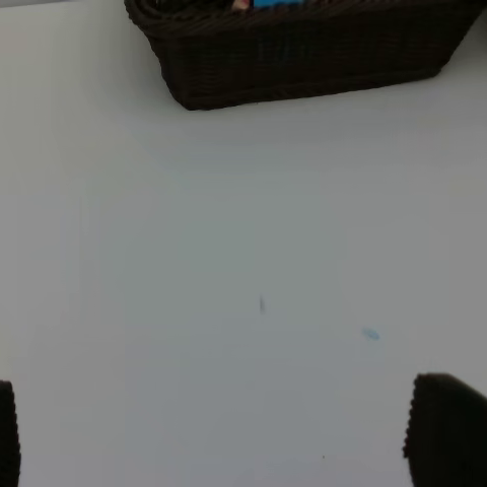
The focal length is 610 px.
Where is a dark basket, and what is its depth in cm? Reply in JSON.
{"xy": [311, 61], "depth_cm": 46.2}
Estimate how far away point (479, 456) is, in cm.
9.6
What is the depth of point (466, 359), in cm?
35.2
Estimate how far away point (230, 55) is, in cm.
44.6
